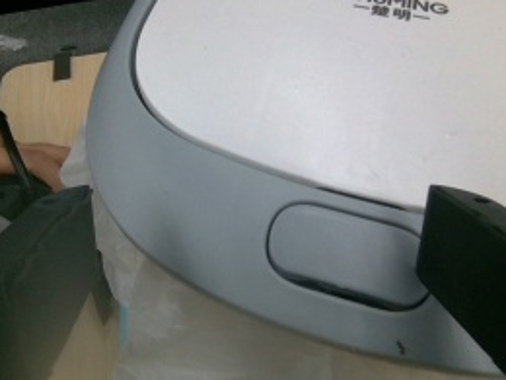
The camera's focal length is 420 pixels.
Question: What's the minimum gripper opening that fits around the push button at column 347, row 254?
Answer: around 2.1 cm

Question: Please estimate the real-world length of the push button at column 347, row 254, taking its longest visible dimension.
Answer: around 3.7 cm

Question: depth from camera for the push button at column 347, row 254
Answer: around 10.4 cm

